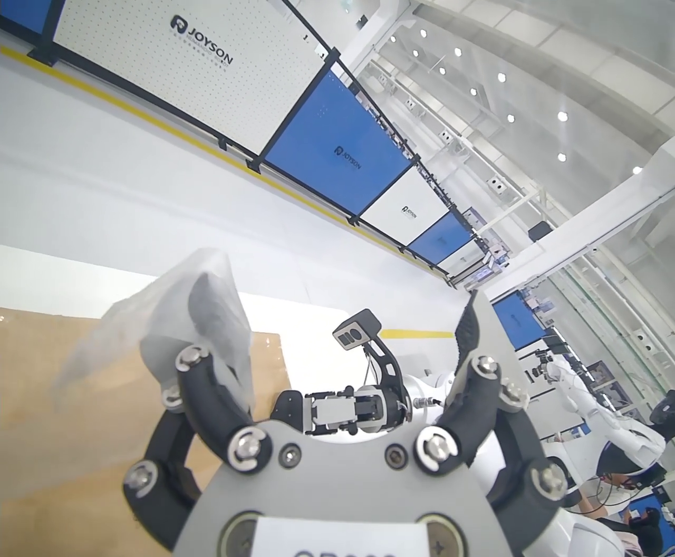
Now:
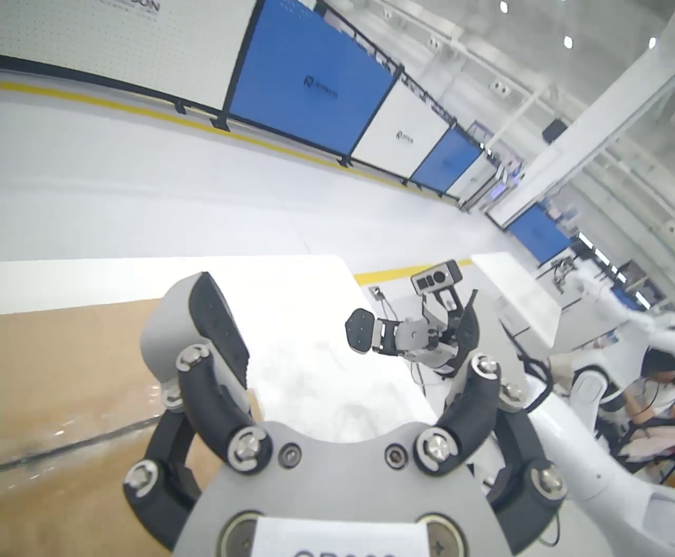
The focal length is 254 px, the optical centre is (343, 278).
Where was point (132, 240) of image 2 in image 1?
[153, 252]
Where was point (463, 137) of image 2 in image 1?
[459, 221]
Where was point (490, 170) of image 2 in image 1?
[478, 253]
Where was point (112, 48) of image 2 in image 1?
[180, 82]
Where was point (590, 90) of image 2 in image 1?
[576, 202]
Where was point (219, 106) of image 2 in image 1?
[257, 152]
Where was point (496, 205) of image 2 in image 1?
[480, 286]
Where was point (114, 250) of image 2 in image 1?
[136, 258]
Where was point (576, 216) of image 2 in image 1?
[551, 310]
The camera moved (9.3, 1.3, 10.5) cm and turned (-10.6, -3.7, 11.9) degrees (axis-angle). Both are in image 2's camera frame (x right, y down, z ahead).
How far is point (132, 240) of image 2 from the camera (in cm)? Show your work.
Same point in image 1: (153, 252)
Lens distortion: too large to triangulate
Depth by eye ~ 108.7 cm
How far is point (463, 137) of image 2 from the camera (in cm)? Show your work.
Same point in image 1: (459, 221)
Lens distortion: small
Corrected for the turn = (459, 221) rotated by (10.6, 3.7, -11.9) degrees = (468, 139)
Shift in x = 468 - 463 = 5 px, too small to triangulate
Depth by eye ~ 371.7 cm
